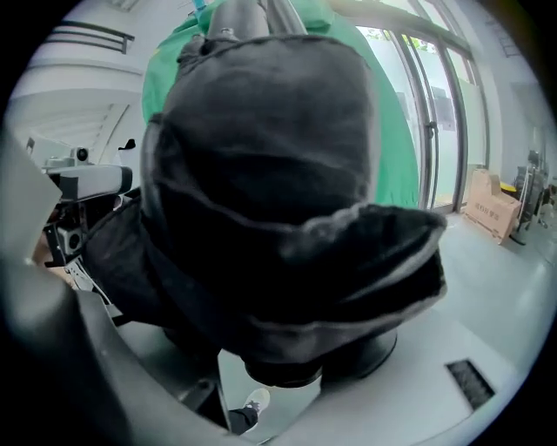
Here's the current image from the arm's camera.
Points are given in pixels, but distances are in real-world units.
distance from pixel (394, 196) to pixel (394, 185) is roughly 2 cm
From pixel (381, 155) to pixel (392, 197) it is 8 cm.
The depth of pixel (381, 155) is 19 cm.
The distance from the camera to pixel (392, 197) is 21 cm.
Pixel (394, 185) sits 20 cm from the camera.
